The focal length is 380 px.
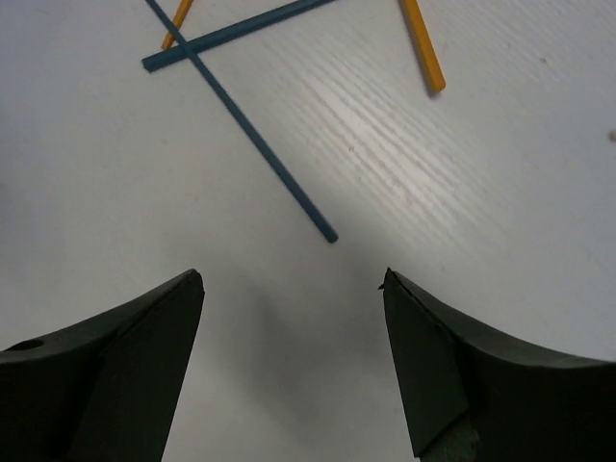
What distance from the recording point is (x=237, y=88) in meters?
0.22

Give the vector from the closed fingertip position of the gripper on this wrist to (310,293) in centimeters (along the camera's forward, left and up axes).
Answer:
(8.1, -0.8, -1.8)

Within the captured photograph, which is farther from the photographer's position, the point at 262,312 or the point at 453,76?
the point at 262,312

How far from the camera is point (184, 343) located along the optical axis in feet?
0.42

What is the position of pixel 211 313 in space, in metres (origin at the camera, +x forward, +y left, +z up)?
(0.240, 0.062, -0.049)

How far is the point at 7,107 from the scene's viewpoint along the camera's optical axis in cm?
24.4

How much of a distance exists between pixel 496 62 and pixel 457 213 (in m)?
0.09

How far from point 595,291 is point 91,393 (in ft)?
0.80

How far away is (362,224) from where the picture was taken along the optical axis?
22.2 cm

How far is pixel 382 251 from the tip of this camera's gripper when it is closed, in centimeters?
8.9

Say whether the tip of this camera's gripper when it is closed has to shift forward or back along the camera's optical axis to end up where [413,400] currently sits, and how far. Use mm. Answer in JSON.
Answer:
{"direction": "back", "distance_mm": 42}

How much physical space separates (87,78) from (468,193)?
24.3cm

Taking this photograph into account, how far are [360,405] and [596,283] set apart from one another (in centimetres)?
15.3

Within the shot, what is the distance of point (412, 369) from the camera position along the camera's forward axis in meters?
0.11

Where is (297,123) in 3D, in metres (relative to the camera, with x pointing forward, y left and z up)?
(0.221, 0.006, 0.066)

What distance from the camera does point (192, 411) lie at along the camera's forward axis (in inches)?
9.81

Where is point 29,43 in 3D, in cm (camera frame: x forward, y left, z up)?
(23.8, 17.8, 12.3)

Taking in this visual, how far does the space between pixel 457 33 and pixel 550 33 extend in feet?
0.16

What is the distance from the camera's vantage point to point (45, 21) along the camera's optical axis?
9.25 inches

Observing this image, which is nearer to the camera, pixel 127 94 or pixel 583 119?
pixel 583 119

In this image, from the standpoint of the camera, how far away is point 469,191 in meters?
0.21

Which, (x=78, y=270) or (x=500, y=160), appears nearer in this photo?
(x=500, y=160)

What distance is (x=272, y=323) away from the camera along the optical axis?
236mm

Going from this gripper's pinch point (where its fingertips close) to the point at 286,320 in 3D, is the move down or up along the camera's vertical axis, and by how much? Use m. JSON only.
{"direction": "down", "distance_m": 0.036}

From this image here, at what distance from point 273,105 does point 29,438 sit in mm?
197
